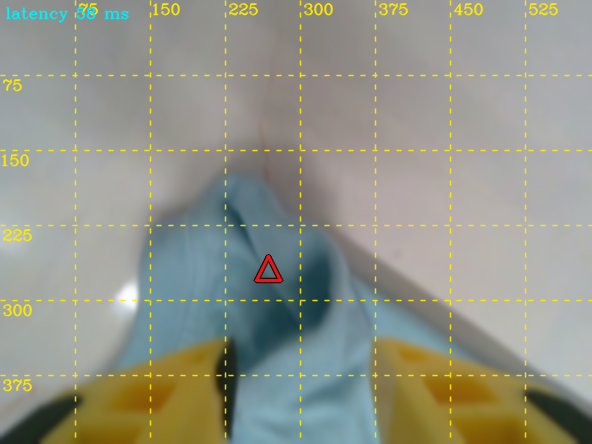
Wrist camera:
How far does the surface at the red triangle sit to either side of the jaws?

left by 12 millimeters

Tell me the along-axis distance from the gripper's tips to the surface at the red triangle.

47 millimeters

